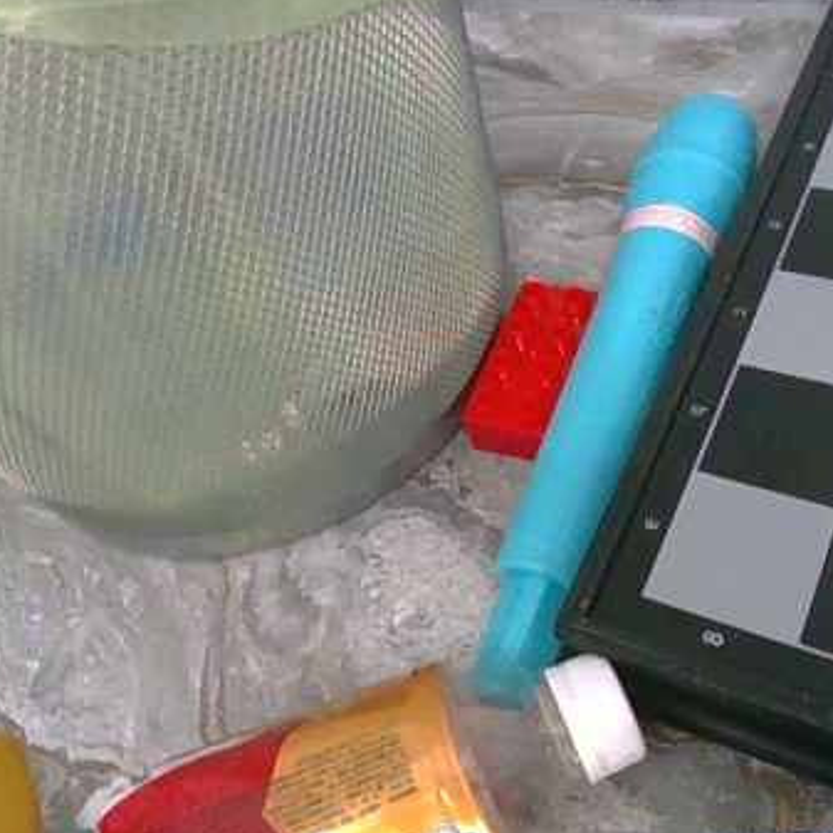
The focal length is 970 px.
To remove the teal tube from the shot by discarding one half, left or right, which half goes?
right
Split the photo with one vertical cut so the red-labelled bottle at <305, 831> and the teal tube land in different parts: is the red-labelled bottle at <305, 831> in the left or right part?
left
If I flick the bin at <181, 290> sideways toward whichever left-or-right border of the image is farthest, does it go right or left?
right
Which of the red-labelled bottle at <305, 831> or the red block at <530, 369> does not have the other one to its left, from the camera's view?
the red-labelled bottle
